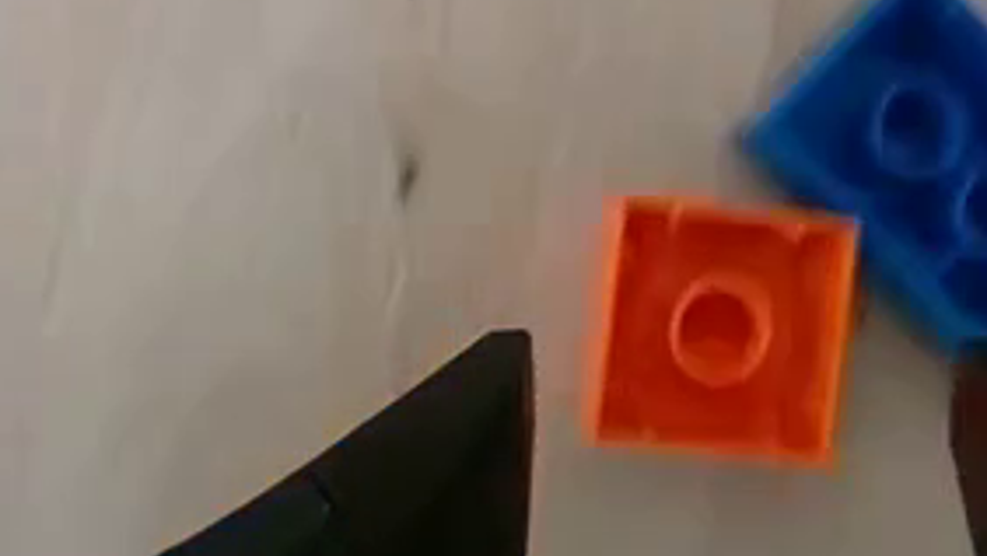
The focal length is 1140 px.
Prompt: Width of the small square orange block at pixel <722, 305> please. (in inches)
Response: around 1.3in

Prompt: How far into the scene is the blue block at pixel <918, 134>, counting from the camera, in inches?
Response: around 5.9in

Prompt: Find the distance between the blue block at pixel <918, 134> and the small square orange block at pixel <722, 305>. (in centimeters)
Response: around 3.5cm

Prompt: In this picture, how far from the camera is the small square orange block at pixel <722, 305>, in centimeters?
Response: around 14.6cm

